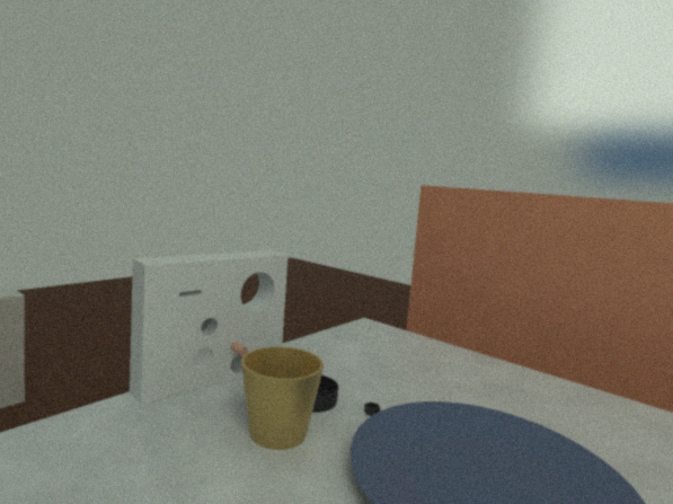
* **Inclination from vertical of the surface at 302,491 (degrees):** 90°
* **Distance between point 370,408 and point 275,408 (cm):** 13.4 cm
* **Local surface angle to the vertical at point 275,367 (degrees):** 10°
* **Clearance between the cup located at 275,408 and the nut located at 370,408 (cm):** 7.5 cm
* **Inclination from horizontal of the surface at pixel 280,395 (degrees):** 81°
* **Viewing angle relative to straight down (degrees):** 81°
